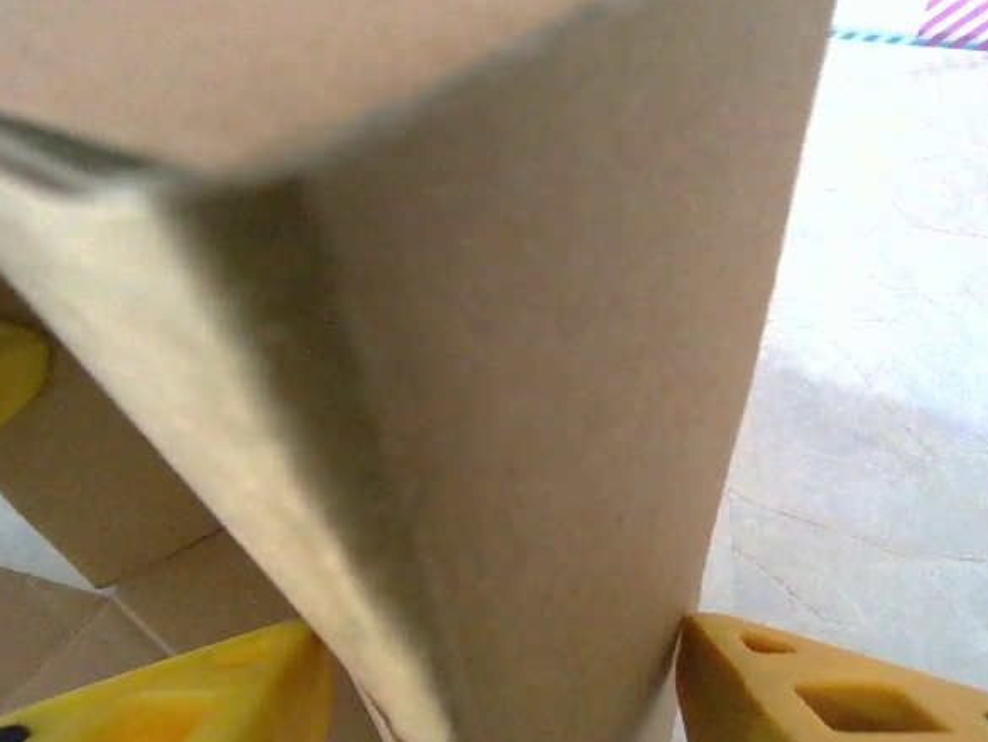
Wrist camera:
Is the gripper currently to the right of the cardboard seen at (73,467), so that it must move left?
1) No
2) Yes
2
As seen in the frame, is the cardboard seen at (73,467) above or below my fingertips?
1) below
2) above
2
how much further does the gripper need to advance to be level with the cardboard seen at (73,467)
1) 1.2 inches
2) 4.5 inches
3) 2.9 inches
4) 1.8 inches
3
